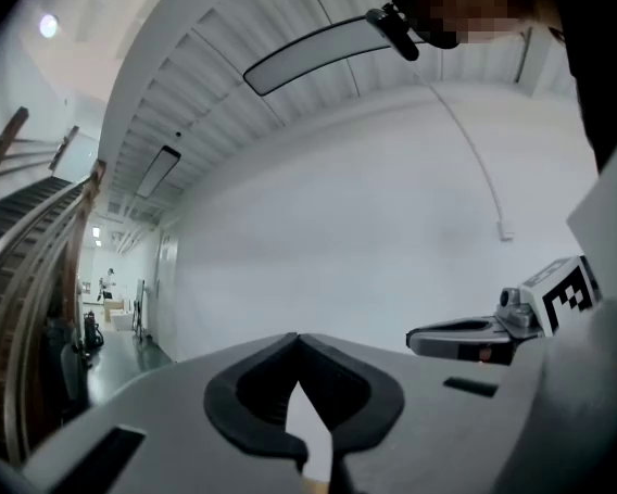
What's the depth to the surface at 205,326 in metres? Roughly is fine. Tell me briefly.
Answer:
About 1.4 meters from the camera.
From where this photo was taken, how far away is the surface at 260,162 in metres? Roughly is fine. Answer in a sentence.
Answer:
It's roughly 1.5 meters from the lens.
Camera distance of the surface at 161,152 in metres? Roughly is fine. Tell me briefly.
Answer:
Approximately 1.1 meters.
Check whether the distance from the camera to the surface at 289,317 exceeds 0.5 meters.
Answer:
Yep
